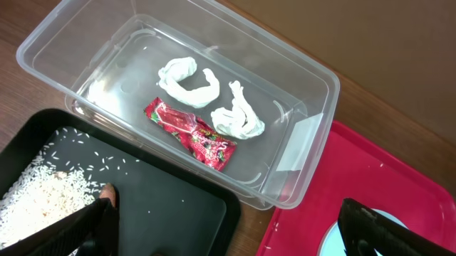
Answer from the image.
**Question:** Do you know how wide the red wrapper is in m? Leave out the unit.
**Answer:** 0.04

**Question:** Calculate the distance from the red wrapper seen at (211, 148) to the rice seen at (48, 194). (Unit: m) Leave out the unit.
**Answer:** 0.21

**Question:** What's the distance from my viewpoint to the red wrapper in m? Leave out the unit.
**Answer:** 0.32

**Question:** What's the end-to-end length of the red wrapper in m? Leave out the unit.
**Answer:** 0.13

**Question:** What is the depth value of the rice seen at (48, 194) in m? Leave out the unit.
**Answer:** 0.28

